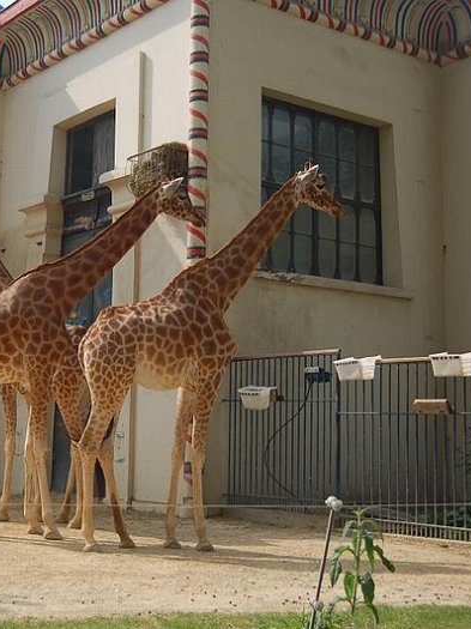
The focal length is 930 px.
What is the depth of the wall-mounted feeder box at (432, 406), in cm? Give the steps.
Opposite edges: (411, 406), (452, 406)
Real span: about 38.6 cm
Span in the image = 452 - 411 = 41 px
Depth = focal length * real span / span in the image = 930 * 38.6 / 41 = 875.6 cm
